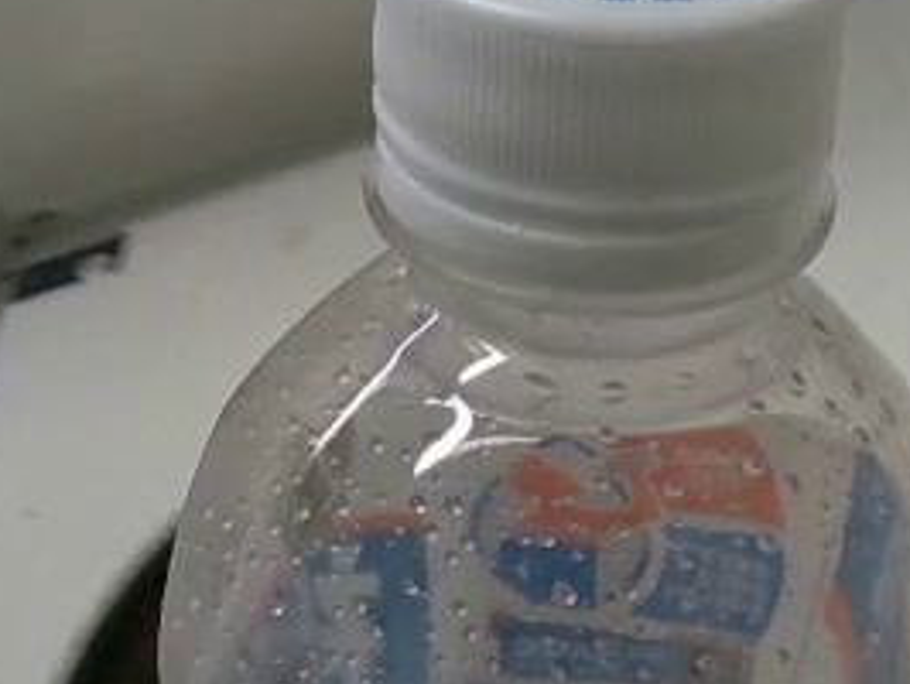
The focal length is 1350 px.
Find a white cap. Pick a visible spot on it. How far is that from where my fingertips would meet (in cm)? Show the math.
Where the fingertips would meet: pixel (577, 665), depth ≈ 14.9 cm
White cap: pixel (607, 42), depth ≈ 8.3 cm
Ahead = object depth - fingertip depth = 8.3 - 14.9 = -6.6 cm
Right of the fingertips ≈ 0.5 cm
Down from the fingertips ≈ -4.6 cm
Distance = √(ahead² + right² + down²) = √((-6.6)² + 0.5² + (-4.6)²) = 8.1 cm
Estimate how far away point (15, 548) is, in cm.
82.5
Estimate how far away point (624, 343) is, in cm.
9.4
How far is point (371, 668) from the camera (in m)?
0.096
